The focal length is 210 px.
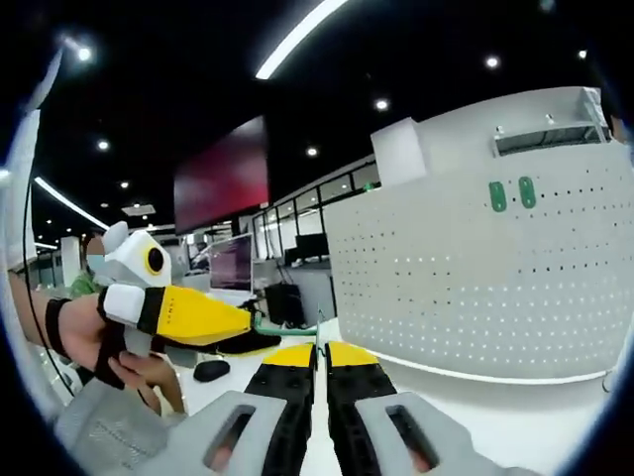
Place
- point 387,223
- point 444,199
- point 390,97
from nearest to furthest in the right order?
1. point 444,199
2. point 387,223
3. point 390,97

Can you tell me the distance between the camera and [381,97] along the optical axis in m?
2.360

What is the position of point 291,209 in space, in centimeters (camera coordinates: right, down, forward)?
(-78.4, -97.4, 559.9)

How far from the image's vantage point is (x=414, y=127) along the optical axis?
2.294 metres

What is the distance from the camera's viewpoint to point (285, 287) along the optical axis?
263.7 cm

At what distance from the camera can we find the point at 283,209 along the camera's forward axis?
5870 mm

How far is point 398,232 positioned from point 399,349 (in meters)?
0.248

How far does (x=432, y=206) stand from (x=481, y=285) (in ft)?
0.501

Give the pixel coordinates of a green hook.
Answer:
(287, 330)

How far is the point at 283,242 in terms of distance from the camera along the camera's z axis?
5904 millimetres

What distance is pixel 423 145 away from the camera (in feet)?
7.762

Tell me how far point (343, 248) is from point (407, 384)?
33.1 cm

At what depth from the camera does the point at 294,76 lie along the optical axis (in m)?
1.916

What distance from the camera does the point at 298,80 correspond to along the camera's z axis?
1.993m

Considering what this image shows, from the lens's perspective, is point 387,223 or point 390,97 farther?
point 390,97

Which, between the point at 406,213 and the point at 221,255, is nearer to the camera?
the point at 406,213

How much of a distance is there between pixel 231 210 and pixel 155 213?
225.34 inches

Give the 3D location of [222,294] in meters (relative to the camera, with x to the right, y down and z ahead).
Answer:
(-0.408, 0.201, 0.787)
